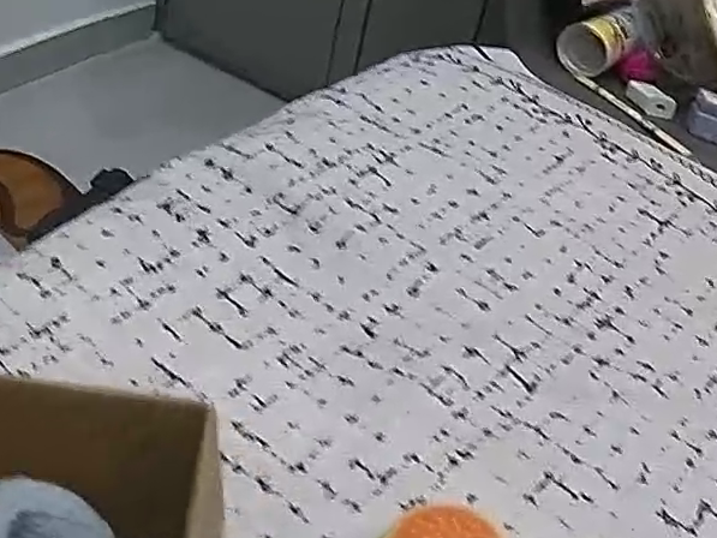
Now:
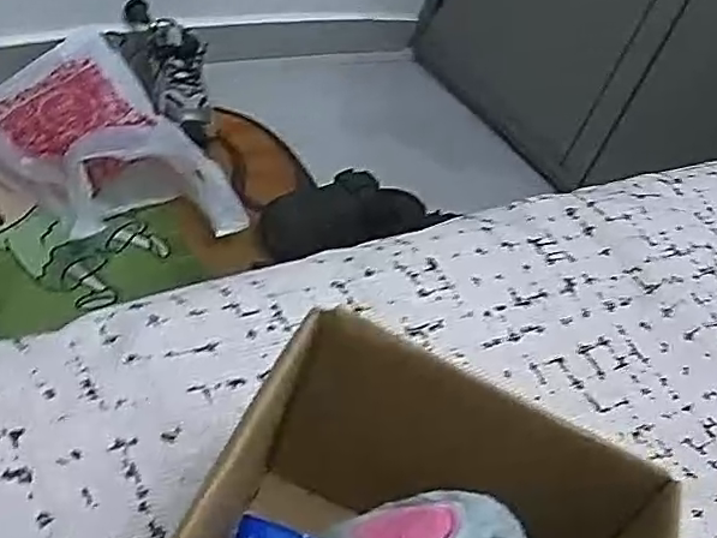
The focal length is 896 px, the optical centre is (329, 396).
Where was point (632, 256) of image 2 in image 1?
[276, 184]
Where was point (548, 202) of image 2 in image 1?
[186, 160]
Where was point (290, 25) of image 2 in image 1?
[29, 49]
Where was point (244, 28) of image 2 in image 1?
out of view
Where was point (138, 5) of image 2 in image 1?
out of view
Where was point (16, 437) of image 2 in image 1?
out of view
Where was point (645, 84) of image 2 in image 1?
out of view
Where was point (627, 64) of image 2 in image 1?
out of view
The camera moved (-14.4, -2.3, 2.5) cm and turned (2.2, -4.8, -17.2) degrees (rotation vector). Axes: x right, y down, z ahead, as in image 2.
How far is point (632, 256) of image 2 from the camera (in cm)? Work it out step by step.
In image 1: (276, 184)
Lens distortion: too large to triangulate
Estimated depth: about 54.6 cm
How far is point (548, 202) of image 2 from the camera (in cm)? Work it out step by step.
In image 1: (186, 160)
Lens distortion: too large to triangulate
Estimated depth: about 56.6 cm
